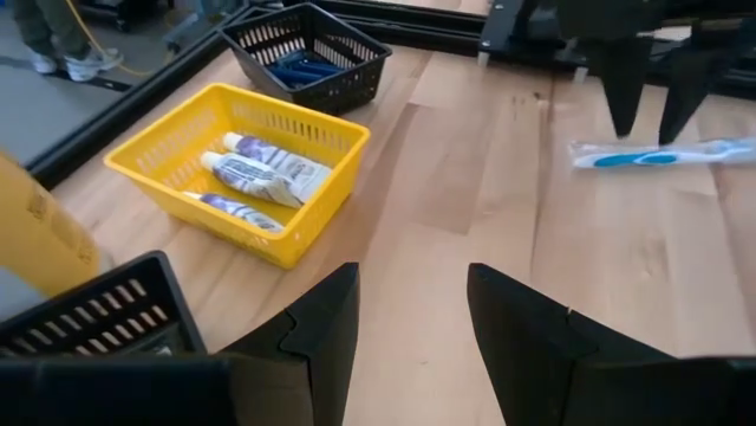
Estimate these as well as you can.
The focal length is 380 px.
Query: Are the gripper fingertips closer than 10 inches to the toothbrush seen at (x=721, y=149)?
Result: nope
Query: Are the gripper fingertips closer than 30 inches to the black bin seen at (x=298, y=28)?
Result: yep
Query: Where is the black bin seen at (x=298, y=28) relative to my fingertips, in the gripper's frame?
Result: left: 4.2 inches, up: 4.3 inches, forward: 15.3 inches
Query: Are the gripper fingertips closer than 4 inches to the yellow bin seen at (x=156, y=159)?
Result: nope
